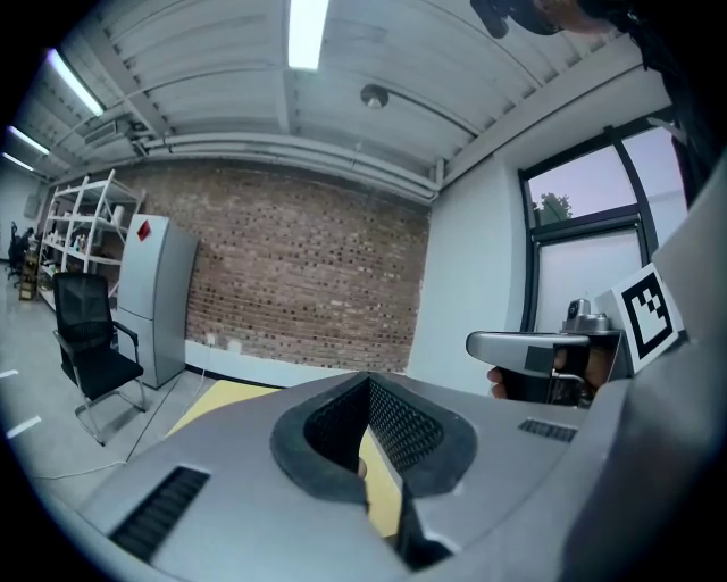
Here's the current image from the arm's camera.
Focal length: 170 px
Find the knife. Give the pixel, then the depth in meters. There isn't a knife in this view.
The yellow tabletop at (x=232, y=397) vs the spot at pixel (x=370, y=230), which is nearer the lens? The yellow tabletop at (x=232, y=397), it seems.
Distance between the spot at pixel (x=473, y=176) and the spot at pixel (x=240, y=221) please
Measure in meters. Around 2.39m.
